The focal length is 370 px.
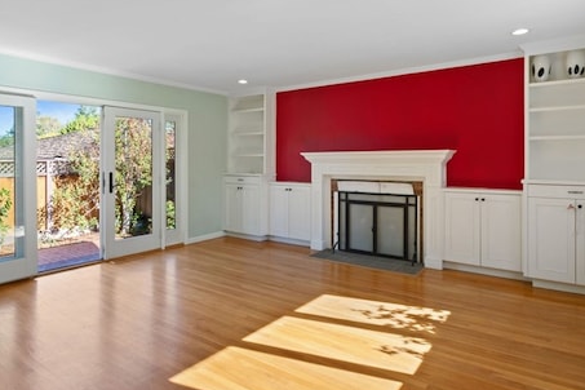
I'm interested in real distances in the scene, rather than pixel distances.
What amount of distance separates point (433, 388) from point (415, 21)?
2.75 m

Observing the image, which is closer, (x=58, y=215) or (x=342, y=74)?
(x=342, y=74)

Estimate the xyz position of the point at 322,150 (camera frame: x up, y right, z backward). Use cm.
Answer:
(70, 47, -574)

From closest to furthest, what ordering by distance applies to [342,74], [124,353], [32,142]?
[124,353] → [32,142] → [342,74]

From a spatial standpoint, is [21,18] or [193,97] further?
[193,97]

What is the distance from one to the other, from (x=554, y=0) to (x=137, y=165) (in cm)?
517

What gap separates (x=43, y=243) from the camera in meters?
6.62

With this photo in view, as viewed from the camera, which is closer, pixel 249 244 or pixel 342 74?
pixel 342 74

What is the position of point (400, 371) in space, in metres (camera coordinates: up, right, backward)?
(-1.09, 0.68, -2.42)

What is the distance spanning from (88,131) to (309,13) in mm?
5834

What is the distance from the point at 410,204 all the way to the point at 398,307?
5.79 feet

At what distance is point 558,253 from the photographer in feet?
12.0

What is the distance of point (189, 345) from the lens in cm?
281

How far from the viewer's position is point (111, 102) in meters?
5.01

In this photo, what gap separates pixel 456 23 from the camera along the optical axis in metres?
3.12

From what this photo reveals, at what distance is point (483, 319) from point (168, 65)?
4.40 meters

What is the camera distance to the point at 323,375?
2.40 m

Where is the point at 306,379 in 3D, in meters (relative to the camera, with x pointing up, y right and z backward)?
(-1.10, 0.09, -2.37)

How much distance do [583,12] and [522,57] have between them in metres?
1.11

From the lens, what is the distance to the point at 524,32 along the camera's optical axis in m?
3.33

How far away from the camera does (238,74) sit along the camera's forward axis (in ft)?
16.8

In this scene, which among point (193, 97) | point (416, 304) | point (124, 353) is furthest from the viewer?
point (193, 97)

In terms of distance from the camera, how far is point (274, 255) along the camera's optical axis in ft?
17.6
